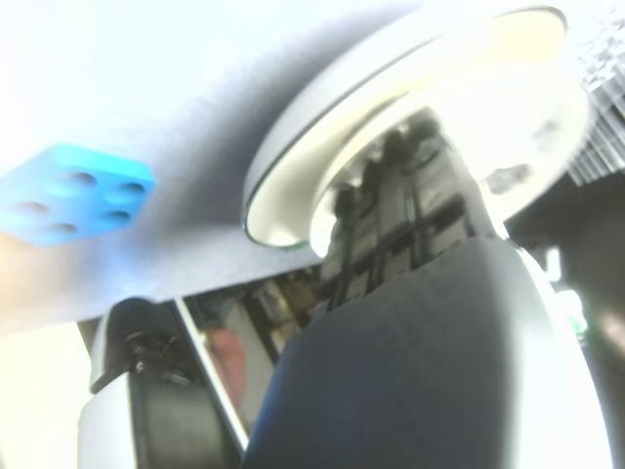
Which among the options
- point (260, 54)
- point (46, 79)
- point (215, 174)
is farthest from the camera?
point (215, 174)

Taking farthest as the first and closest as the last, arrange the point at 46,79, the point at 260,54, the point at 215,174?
the point at 215,174, the point at 260,54, the point at 46,79

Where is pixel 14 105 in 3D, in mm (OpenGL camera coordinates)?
(-95, 43, -93)

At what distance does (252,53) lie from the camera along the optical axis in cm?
11.9

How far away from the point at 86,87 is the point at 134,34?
2.4 centimetres

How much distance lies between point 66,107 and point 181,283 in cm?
21.8

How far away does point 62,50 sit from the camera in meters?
0.09

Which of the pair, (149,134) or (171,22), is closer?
(171,22)

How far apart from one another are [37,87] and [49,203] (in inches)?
1.81

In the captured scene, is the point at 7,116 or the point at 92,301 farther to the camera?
the point at 92,301

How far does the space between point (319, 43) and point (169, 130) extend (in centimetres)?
7.1

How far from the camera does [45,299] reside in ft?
0.64

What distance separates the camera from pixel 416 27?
0.343 feet

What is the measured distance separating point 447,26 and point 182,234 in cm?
19.0

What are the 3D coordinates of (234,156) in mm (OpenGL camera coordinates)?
(-52, 48, -169)

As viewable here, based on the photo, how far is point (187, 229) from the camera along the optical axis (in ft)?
0.70

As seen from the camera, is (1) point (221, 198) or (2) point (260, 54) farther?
(1) point (221, 198)

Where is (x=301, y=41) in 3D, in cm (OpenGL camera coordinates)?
(-1.3, 8.0, -12.4)

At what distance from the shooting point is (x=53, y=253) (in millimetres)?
161

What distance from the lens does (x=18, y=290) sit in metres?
0.17

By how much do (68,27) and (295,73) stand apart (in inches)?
3.08

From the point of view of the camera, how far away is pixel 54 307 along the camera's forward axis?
208mm

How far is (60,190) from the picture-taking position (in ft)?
0.39
